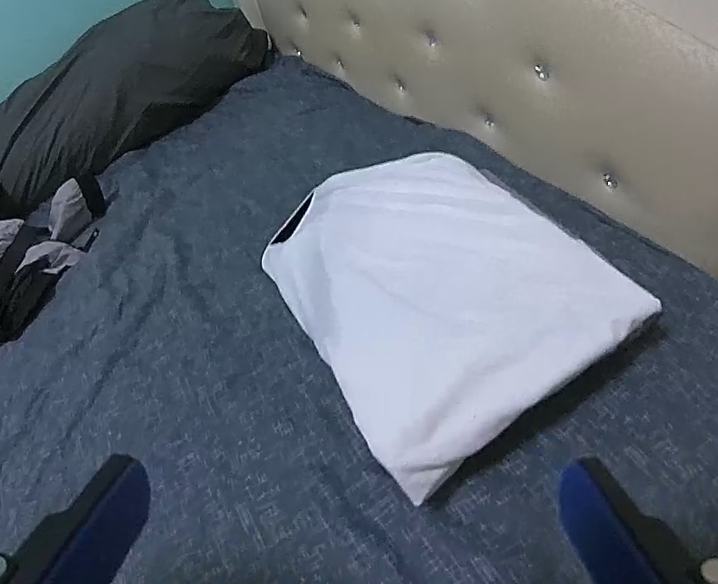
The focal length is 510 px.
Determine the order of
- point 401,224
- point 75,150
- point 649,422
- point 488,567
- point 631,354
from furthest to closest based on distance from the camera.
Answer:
point 75,150, point 401,224, point 631,354, point 649,422, point 488,567

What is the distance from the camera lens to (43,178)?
3.044 ft

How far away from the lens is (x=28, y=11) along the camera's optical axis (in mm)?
967

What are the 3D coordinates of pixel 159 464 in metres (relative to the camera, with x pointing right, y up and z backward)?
(-0.196, -0.168, -0.459)

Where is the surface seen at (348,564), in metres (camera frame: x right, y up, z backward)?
(-0.007, -0.202, -0.345)

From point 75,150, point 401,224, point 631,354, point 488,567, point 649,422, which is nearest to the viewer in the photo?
point 488,567

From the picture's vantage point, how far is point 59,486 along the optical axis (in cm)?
46.0

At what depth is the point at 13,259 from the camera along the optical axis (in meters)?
0.73

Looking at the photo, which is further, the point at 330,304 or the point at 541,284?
the point at 330,304

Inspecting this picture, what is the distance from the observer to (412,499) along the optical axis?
1.111 feet

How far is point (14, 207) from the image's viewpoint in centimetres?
91.0

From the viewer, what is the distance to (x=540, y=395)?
1.098ft

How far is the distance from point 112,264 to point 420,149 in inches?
19.76

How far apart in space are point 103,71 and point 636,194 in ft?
3.42

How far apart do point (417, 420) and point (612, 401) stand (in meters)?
0.17

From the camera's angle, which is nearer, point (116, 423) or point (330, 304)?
point (330, 304)

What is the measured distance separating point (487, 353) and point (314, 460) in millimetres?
177

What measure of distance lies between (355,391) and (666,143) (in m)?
0.37

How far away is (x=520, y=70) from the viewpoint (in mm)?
550

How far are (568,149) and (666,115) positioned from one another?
15.9 centimetres

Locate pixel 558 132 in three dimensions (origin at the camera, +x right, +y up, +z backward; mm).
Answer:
(233, 188, -552)

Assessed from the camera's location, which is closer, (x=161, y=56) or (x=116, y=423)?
(x=116, y=423)

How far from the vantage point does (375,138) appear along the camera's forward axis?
78.7 cm
